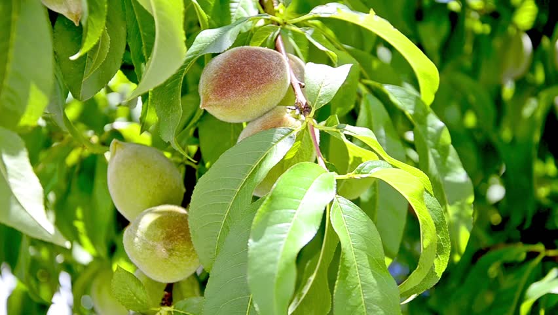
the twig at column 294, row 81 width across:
4 millimeters.
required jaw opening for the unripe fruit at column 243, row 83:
33 millimeters.
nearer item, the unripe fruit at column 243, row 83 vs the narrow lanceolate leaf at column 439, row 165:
The unripe fruit.
